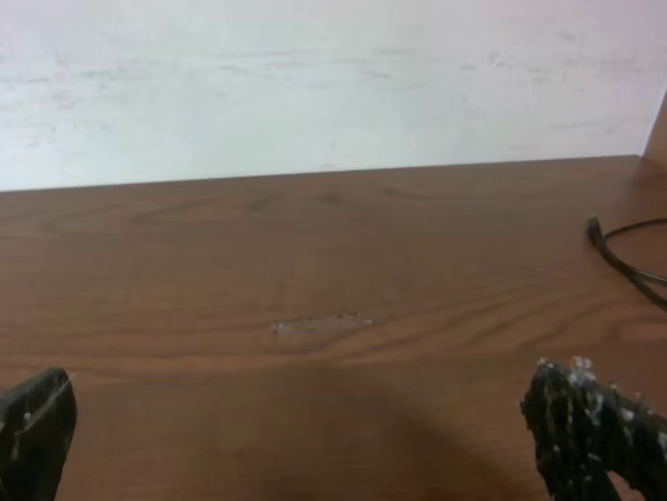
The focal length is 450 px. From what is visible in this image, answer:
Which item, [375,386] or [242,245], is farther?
[242,245]

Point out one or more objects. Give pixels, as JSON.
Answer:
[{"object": "cable", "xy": [596, 231]}]

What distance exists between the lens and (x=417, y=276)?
0.421 metres

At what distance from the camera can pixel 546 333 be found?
0.362m

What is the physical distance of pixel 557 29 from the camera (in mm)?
577

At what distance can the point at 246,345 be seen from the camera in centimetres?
34.0

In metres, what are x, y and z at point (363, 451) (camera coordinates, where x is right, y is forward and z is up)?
(0.017, 0.270, -0.119)

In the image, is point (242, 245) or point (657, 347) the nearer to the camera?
point (657, 347)

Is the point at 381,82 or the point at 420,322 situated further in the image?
the point at 381,82

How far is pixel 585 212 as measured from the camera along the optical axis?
1.743ft

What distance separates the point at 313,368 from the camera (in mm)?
325

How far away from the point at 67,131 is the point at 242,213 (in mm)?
253

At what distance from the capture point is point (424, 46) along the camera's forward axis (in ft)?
1.835

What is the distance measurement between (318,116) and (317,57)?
70mm

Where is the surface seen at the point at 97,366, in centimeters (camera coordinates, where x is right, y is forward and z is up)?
(-17.4, 31.7, -8.6)

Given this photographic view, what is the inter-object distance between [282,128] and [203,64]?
12.3 cm

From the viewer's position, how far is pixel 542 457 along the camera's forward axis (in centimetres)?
9.4

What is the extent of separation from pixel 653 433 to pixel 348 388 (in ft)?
0.834
